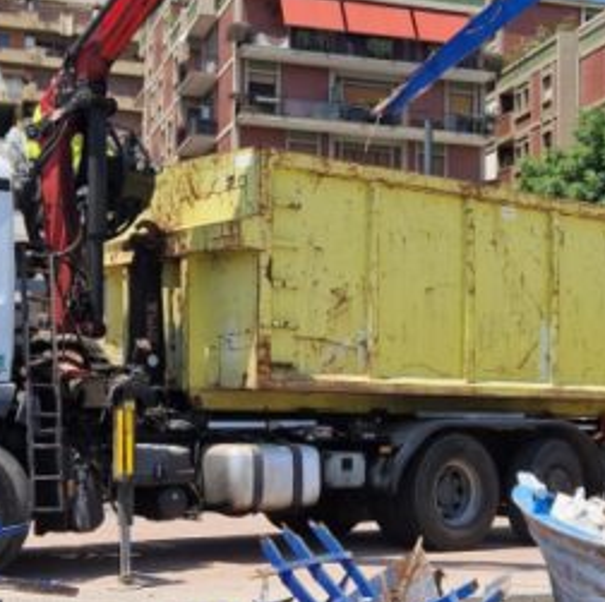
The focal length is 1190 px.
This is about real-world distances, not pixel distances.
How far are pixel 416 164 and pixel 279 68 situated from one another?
6350 millimetres

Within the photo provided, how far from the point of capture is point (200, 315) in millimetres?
10086

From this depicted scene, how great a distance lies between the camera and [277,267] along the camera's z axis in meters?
9.70

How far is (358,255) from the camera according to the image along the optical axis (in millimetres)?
10165

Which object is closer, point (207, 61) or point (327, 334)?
point (327, 334)

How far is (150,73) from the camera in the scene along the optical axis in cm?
5747

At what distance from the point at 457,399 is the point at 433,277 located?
116 cm

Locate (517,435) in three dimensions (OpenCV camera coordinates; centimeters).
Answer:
(205, 128, 1116)

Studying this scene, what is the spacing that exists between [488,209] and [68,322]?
400 centimetres

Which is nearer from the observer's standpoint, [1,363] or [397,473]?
[1,363]

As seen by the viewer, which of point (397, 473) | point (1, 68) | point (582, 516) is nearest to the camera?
point (582, 516)

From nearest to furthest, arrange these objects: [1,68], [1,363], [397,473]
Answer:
1. [1,363]
2. [397,473]
3. [1,68]

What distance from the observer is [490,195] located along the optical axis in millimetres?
11019

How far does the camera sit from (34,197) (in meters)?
9.45

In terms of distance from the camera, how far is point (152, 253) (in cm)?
1046

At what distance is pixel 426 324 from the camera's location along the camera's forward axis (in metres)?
10.5

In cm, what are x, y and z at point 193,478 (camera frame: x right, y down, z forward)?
(-88, 145, 966)

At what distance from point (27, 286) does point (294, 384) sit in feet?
7.37

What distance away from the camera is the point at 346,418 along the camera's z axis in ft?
34.8

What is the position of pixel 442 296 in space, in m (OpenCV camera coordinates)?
(1.27, -0.04, 10.63)

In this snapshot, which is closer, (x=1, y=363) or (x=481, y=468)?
(x=1, y=363)

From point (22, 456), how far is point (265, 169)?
2.97m

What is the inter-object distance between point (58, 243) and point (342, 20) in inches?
1470
